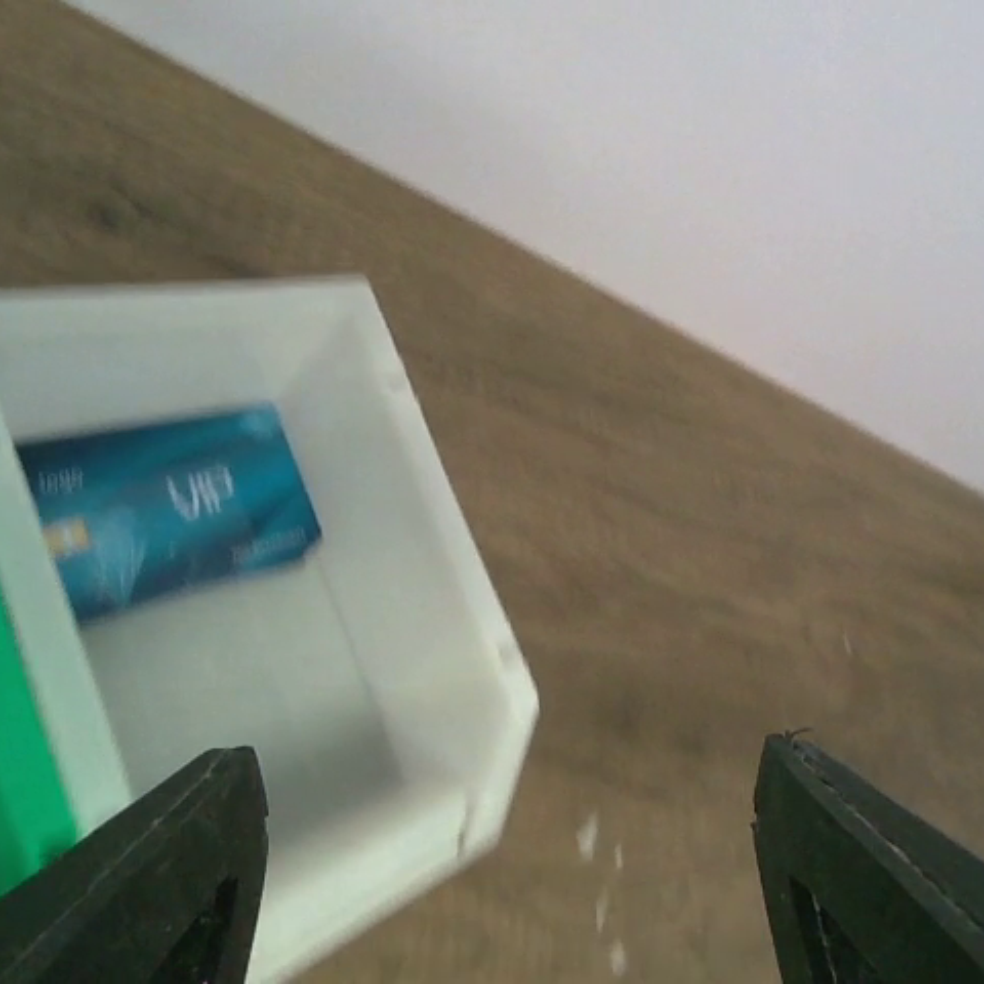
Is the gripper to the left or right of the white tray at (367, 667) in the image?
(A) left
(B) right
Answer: B
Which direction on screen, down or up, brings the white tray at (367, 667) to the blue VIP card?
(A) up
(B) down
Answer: A
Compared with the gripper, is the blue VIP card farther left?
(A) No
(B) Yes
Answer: B
